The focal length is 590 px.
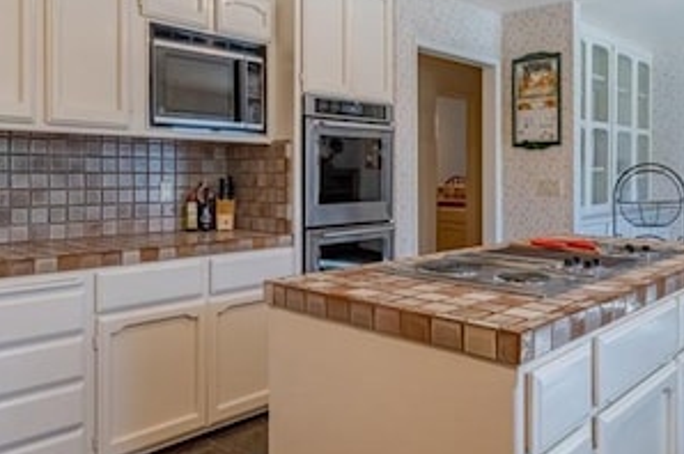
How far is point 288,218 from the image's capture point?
2.95m

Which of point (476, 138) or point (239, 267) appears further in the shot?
point (476, 138)

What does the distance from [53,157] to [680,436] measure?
2616 mm

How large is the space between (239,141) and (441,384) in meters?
2.03

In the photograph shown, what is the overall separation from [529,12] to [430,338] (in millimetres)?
3624

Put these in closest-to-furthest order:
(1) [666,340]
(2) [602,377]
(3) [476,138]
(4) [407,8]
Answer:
(2) [602,377] → (1) [666,340] → (4) [407,8] → (3) [476,138]

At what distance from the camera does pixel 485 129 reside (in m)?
4.33

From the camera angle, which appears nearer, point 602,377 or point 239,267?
point 602,377

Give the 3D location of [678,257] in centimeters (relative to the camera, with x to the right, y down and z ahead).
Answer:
(110, 9, 190)

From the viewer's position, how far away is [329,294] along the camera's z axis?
1.35 meters

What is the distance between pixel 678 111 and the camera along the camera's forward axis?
5.14m

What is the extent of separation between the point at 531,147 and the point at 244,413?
2662 mm

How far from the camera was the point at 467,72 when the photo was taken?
5646 mm

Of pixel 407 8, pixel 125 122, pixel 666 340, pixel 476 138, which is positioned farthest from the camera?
pixel 476 138

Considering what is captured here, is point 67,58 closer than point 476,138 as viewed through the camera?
Yes

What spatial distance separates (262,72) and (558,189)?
2.24 metres

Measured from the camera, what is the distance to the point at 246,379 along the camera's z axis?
277 centimetres

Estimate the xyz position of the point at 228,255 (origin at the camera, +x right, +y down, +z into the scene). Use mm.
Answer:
(-491, 112, 2643)

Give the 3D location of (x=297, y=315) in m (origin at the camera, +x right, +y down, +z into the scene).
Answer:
(-0.10, 0.20, 1.45)

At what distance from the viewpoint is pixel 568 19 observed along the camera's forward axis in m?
3.89

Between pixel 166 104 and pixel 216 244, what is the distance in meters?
0.66

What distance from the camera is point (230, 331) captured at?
8.77 feet

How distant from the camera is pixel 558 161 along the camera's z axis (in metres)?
4.01
